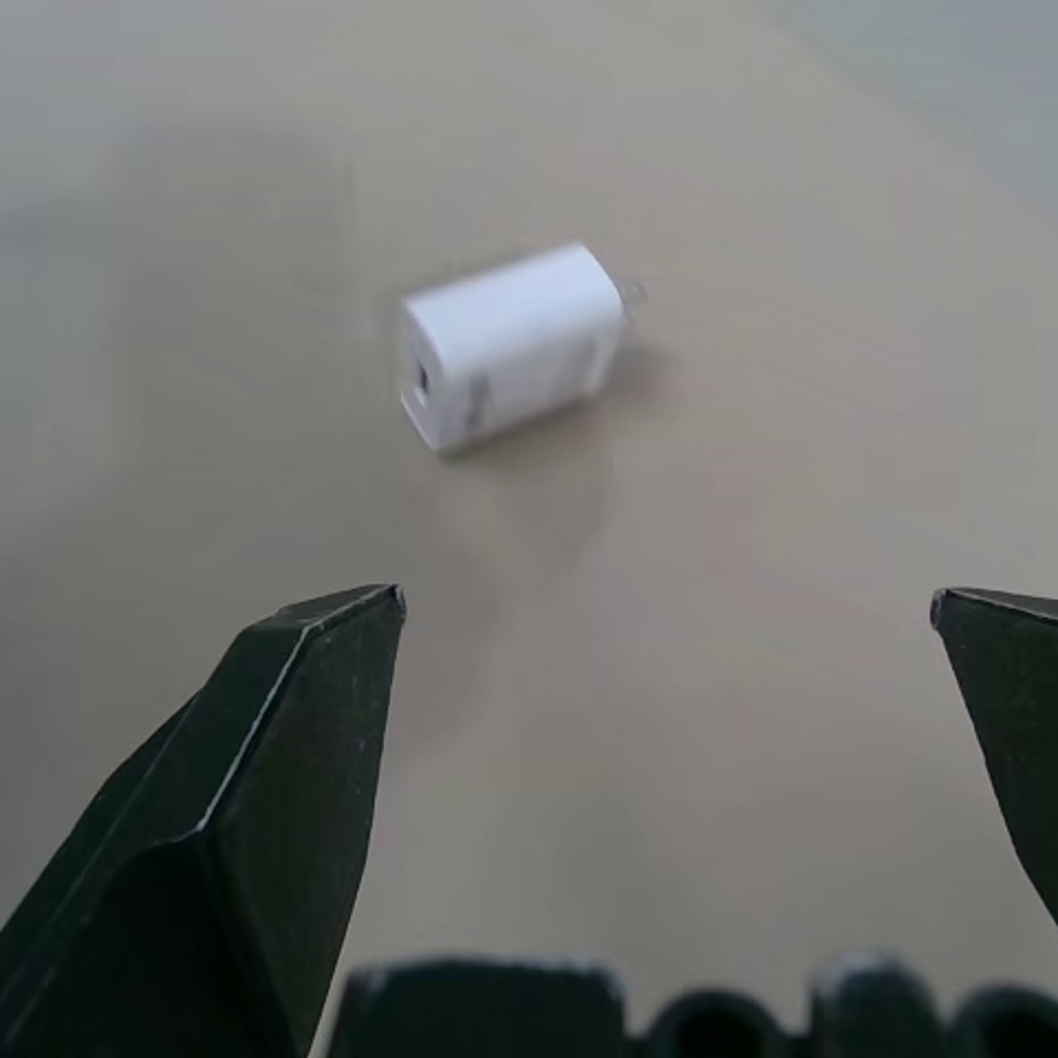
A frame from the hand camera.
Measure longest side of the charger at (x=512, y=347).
approximately 57mm
